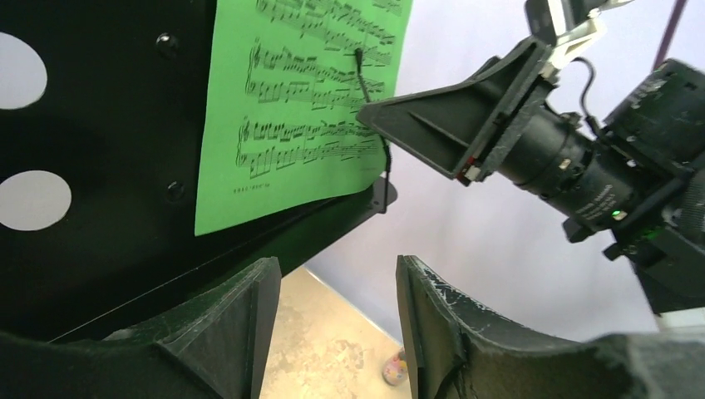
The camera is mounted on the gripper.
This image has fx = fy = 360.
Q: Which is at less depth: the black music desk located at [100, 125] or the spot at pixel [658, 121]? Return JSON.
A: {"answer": "black music desk located at [100, 125]"}
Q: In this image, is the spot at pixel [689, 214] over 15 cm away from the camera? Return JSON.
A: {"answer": true}
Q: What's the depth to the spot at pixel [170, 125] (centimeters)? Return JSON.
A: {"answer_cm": 16.0}
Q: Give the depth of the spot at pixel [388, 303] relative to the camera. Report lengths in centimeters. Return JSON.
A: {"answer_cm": 83.0}
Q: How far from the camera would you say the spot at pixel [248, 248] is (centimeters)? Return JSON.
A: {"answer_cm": 22.0}
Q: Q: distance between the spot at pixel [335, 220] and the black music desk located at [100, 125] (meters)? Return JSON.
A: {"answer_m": 0.171}
